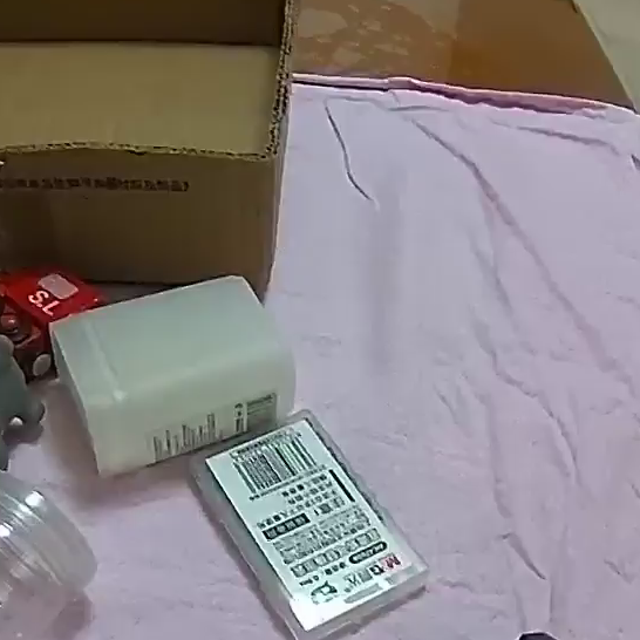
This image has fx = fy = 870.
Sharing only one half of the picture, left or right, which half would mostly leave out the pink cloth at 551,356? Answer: left
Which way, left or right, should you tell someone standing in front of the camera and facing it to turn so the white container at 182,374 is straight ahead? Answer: right
